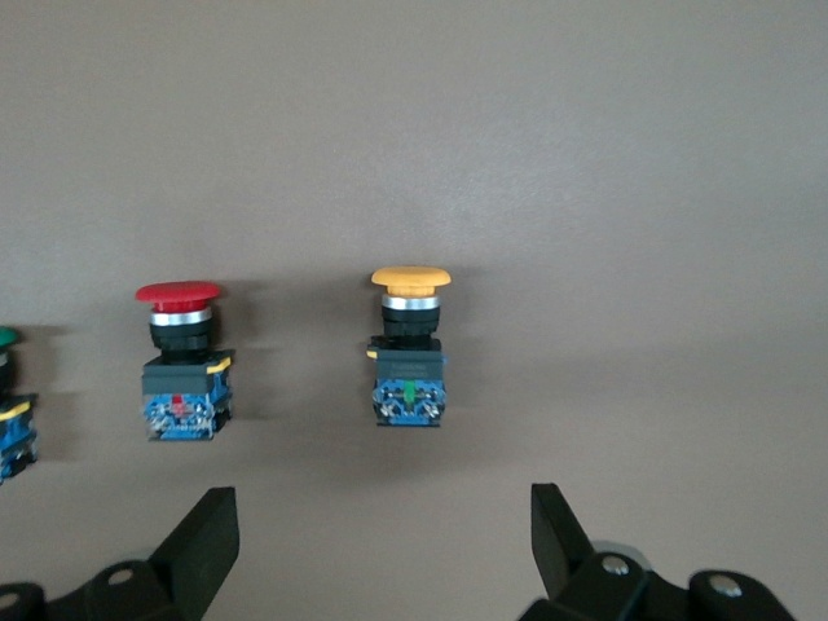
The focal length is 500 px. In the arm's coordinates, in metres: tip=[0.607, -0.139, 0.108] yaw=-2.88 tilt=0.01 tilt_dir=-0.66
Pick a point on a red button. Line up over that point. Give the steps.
Red button: at (183, 361)
Spot straight below the gripper: (394, 410)
Gap right in the image ~ -0.107 m
Gap up in the image ~ 0.027 m
Image right, in the arm's axes = (cos(yaw), sin(yaw)) = (cos(-2.88), sin(-2.88)) = (-0.966, -0.259)
Image up, in the arm's axes = (-sin(yaw), cos(yaw)) = (0.259, -0.966)
Move = gap right * image right + gap up * image up = -0.107 * (-0.966, -0.259) + 0.027 * (0.259, -0.966) = (0.110, 0.002) m
Goal = tip + move = (0.607, -0.139) + (0.110, 0.002) = (0.717, -0.137) m
Distance to move = sqrt(0.110**2 + 0.002**2) = 0.110 m
Lined up before the move (within 0.02 m)? 0.110 >= 0.02, so no
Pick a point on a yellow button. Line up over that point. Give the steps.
Yellow button: at (410, 347)
Spot straight below the gripper: (394, 410)
Gap right in the image ~ 0.009 m
Gap up in the image ~ 0.032 m
Image right, in the arm's axes = (cos(yaw), sin(yaw)) = (cos(-2.88), sin(-2.88)) = (-0.966, -0.259)
Image up, in the arm's axes = (-sin(yaw), cos(yaw)) = (0.259, -0.966)
Move = gap right * image right + gap up * image up = 0.009 * (-0.966, -0.259) + 0.032 * (0.259, -0.966) = (0.000, -0.033) m
Goal = tip + move = (0.607, -0.139) + (0.000, -0.033) = (0.607, -0.172) m
Distance to move = sqrt(0.000**2 + (-0.033)**2) = 0.033 m
Lined up before the move (within 0.02 m)? 0.033 >= 0.02, so no
